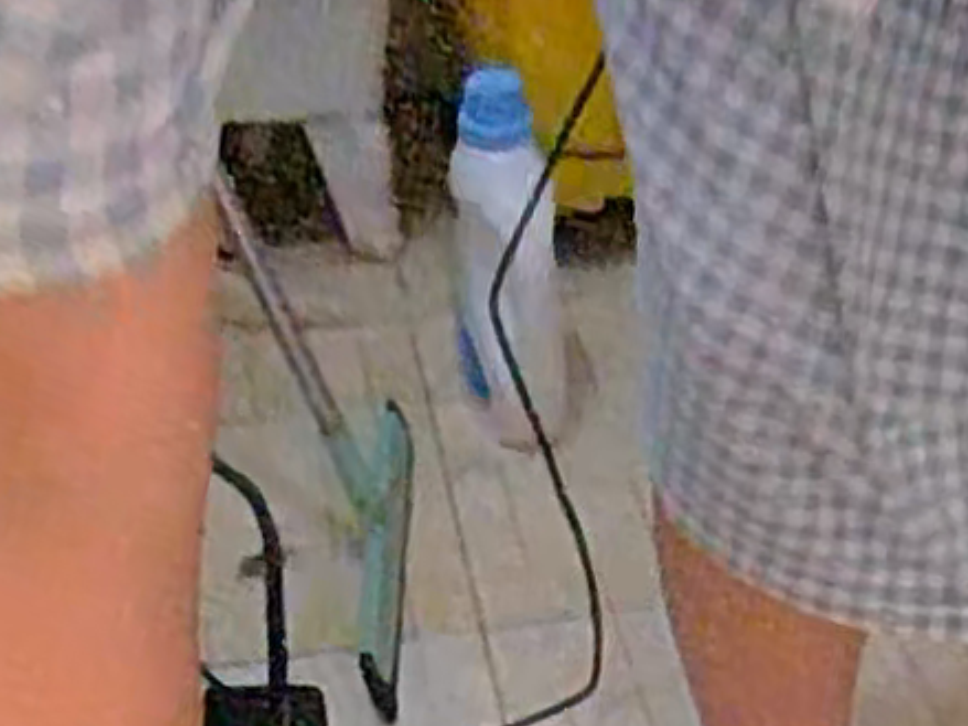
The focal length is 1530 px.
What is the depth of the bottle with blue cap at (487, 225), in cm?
125.2
